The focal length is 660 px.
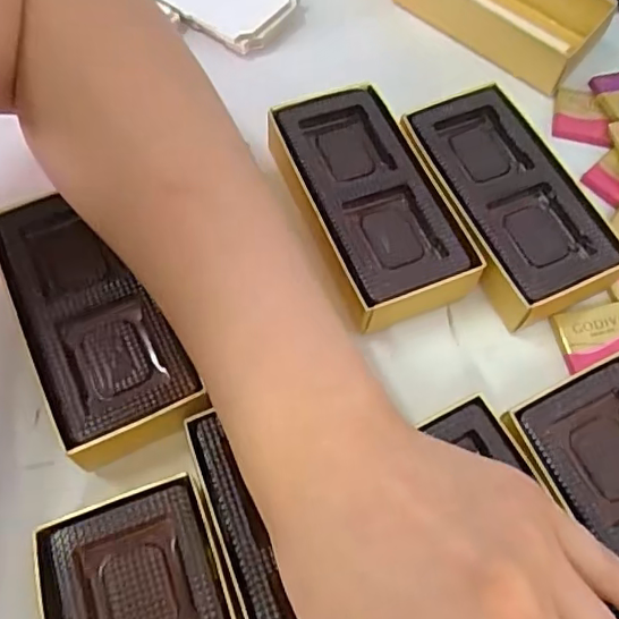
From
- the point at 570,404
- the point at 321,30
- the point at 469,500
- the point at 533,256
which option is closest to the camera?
the point at 469,500

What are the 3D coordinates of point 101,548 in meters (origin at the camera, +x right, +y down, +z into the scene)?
(-0.072, 0.082, 0.234)

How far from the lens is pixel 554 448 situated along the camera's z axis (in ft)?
0.840

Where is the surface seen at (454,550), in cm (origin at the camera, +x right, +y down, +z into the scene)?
(4.0, 6.6, 18.4)

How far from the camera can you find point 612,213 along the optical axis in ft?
1.046

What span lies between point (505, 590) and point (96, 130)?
0.193 m

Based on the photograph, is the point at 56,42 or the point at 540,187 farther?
the point at 540,187

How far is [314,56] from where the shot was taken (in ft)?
1.227

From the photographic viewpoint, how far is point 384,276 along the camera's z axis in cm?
28.2

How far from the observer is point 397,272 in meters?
0.283

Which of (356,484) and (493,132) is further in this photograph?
(493,132)

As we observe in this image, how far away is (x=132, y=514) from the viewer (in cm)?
23.8

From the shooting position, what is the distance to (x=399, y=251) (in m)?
0.288

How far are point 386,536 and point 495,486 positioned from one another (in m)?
0.039

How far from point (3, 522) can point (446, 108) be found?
0.263 meters

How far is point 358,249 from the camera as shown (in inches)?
11.27

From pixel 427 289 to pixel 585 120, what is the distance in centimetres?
15.4

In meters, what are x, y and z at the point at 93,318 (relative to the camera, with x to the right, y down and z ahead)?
(-0.086, 0.003, 0.267)

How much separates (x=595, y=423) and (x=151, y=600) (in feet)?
0.579

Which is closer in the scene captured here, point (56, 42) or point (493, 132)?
point (56, 42)

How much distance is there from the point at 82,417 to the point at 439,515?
136 millimetres

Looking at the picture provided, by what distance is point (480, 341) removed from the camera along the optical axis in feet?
0.981

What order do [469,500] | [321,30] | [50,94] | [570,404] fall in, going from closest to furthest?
[469,500] → [50,94] → [570,404] → [321,30]
